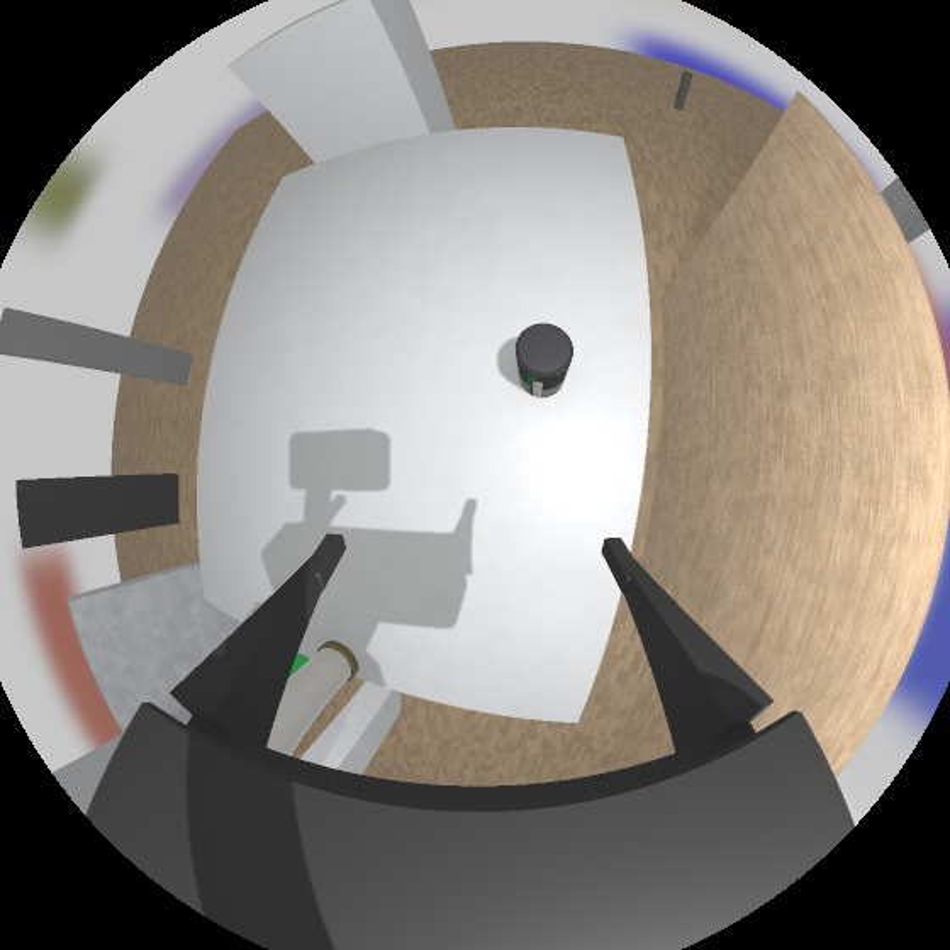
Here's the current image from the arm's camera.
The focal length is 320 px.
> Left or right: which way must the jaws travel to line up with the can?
right
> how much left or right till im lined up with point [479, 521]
right: 0.5 centimeters
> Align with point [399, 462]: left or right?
left
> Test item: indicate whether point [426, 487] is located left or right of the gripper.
left
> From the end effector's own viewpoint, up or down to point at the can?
up
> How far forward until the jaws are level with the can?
26.4 centimeters
